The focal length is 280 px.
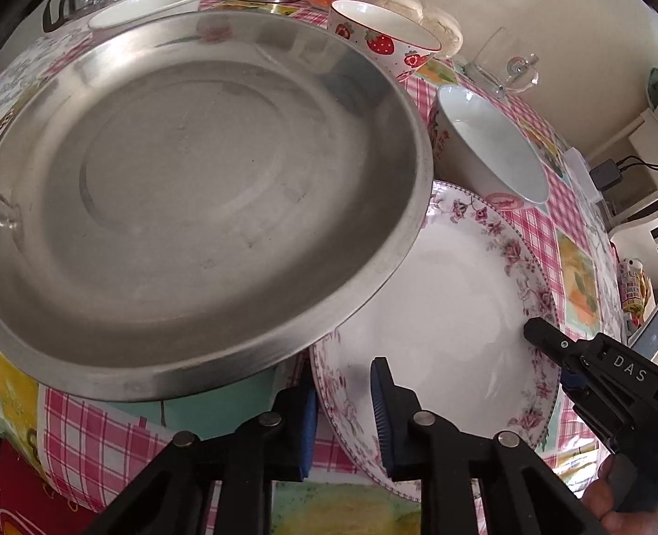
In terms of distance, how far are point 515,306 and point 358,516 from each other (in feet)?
0.55

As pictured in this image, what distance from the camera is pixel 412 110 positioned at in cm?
12.3

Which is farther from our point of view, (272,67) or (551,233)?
(551,233)

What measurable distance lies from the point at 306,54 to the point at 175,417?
0.703ft

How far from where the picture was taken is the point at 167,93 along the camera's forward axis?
12.6cm

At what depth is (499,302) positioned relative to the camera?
0.17 meters

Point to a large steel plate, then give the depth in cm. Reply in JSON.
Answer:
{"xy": [191, 207], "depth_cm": 10.6}

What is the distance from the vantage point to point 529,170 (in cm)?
18.1

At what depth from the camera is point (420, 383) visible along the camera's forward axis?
130 millimetres

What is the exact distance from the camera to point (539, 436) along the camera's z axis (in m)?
0.11

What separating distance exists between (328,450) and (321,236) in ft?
0.32

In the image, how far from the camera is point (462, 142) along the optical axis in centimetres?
14.0

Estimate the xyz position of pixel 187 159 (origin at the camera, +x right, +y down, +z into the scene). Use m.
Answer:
(-0.067, -0.052, 0.115)

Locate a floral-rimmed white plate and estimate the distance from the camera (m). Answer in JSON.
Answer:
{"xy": [440, 309], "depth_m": 0.150}

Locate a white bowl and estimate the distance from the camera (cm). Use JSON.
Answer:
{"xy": [490, 147], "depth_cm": 19.7}

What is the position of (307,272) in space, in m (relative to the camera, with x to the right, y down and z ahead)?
(-0.008, 0.002, 0.102)

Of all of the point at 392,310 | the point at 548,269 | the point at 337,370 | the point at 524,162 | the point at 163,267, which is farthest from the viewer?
the point at 548,269

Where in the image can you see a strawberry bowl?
(380,33)

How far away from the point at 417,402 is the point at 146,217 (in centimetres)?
12.5

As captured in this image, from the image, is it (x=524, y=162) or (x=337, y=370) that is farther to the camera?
(x=524, y=162)

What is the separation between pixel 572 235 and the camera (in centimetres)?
26.1
